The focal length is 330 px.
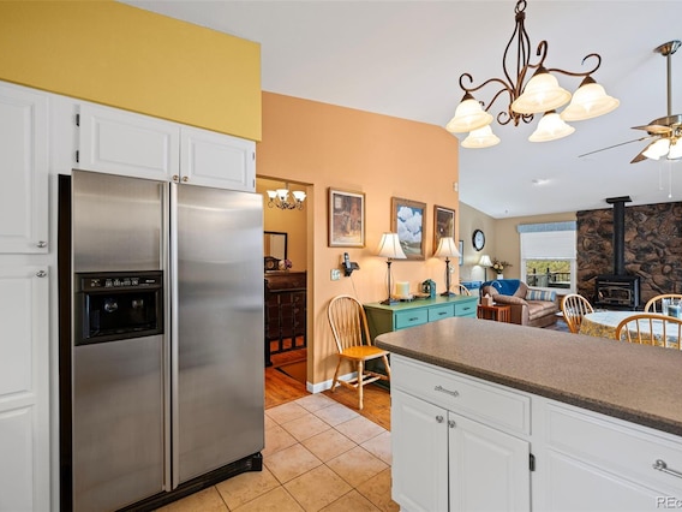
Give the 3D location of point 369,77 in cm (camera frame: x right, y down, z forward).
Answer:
(24, -147, 270)

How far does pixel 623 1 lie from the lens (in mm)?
2059

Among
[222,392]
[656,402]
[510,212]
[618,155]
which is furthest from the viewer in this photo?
[510,212]

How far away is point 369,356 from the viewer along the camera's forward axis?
288 cm

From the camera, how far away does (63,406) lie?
152 cm

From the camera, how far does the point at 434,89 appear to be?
302 cm

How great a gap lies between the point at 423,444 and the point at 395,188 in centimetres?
285

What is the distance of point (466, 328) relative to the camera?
1.77m

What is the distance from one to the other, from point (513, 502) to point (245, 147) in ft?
7.11

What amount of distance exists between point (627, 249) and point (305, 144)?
6850mm

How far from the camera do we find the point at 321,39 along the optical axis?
217 centimetres

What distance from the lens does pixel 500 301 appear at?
18.3ft

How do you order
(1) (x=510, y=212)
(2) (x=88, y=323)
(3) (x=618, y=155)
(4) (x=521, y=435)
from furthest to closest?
(1) (x=510, y=212) → (3) (x=618, y=155) → (2) (x=88, y=323) → (4) (x=521, y=435)

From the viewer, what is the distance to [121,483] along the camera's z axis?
5.14 feet

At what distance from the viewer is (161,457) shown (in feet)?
5.44

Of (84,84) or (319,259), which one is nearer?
(84,84)

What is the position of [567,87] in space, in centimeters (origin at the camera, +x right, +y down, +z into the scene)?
(223, -166, 317)

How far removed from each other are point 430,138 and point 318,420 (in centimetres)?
342

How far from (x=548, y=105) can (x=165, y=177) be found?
1.95 metres

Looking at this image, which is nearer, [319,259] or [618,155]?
[319,259]

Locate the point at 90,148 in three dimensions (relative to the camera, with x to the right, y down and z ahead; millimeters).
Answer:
(-1190, -512, 1599)

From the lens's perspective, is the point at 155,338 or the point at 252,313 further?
the point at 252,313

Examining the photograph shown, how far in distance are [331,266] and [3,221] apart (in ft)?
7.36
